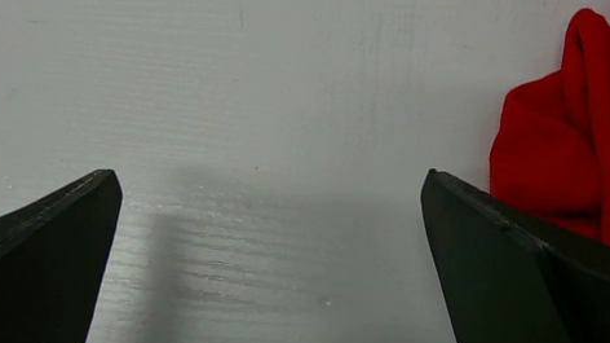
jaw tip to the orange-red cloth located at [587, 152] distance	4 inches.
